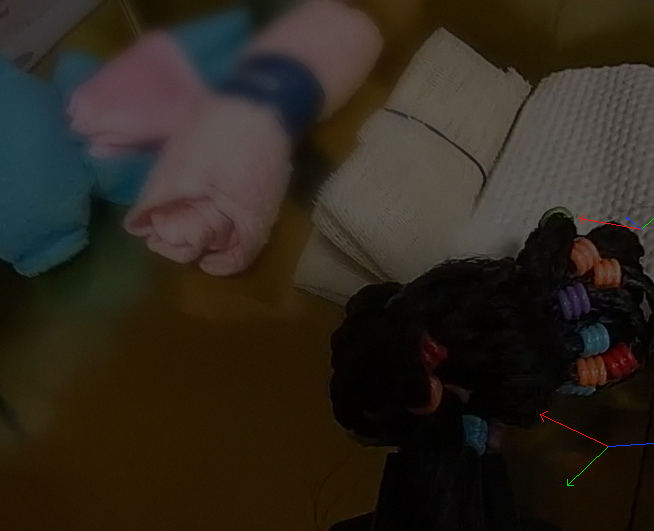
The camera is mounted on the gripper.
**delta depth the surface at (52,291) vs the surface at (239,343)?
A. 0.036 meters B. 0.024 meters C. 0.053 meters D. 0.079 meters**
A

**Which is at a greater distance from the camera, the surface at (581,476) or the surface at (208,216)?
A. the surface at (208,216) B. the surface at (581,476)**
A

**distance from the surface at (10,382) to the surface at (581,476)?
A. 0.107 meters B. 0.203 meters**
B

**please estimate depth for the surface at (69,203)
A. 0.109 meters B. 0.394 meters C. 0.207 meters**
C

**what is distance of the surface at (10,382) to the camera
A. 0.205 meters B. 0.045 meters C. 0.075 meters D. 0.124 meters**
A

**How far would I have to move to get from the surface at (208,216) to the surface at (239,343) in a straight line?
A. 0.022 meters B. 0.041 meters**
B

